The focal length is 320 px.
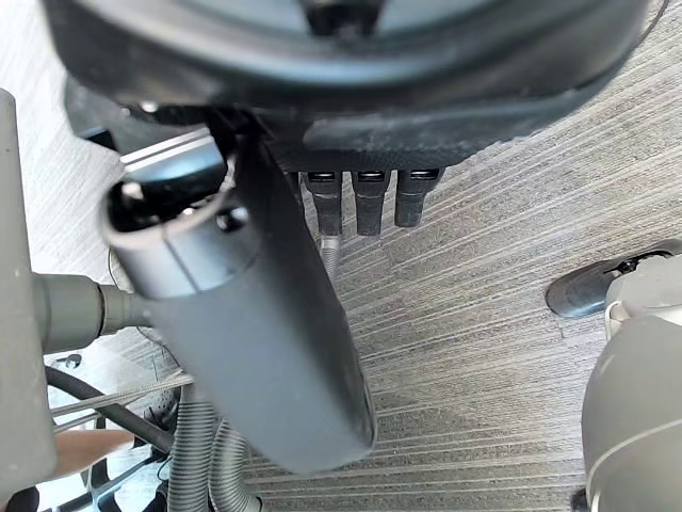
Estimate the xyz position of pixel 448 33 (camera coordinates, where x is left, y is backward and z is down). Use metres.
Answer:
(-0.013, -0.040, -0.028)

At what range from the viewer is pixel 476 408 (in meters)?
0.618

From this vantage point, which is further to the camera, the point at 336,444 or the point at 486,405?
the point at 486,405

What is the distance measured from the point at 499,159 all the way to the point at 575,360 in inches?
14.78

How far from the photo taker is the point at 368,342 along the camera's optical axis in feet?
2.416

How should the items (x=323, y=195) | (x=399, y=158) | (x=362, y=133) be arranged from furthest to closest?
(x=323, y=195), (x=399, y=158), (x=362, y=133)

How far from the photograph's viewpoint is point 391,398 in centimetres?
70.5

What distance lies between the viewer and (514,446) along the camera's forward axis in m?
0.584

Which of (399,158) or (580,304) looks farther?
(580,304)

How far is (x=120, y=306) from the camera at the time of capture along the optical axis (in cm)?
38.3

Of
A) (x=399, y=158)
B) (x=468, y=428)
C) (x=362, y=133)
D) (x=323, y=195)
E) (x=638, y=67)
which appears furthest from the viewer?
(x=468, y=428)

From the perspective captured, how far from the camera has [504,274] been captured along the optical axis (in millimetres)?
594

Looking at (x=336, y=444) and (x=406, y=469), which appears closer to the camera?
(x=336, y=444)

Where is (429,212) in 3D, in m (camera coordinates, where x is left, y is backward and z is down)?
(-0.174, -0.665, -0.095)

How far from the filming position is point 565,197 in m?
0.546

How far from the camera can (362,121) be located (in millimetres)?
54

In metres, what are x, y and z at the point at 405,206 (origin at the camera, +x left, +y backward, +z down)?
(-0.030, -0.160, -0.026)

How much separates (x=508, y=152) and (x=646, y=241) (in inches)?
10.13

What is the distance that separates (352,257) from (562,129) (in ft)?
1.534

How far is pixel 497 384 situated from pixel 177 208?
26.53 inches

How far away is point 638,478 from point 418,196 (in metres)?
0.139

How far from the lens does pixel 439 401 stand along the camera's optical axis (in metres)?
0.652

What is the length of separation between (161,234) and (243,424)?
44mm
